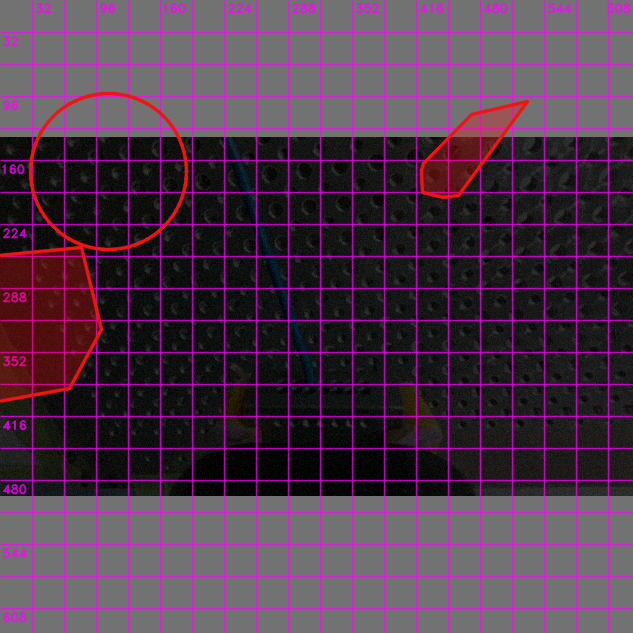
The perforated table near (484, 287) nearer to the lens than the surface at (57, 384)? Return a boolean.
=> True
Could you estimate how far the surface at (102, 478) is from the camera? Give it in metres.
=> From where the picture was taken, the surface at (102, 478) is about 0.407 metres away.
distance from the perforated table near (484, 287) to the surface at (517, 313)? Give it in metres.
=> The segment joining the perforated table near (484, 287) and the surface at (517, 313) has a length of 0.028 metres.
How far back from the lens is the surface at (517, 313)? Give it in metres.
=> The image puts the surface at (517, 313) at a depth of 0.286 metres.
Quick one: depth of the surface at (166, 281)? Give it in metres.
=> The surface at (166, 281) appears at a camera distance of 0.300 metres.
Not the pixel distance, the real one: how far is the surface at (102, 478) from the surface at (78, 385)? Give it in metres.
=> Measured point to point, the surface at (102, 478) and the surface at (78, 385) are 0.105 metres apart.
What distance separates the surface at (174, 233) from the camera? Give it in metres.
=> From where the picture was taken, the surface at (174, 233) is about 0.280 metres away.
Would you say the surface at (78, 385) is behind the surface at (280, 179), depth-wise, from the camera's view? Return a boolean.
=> True
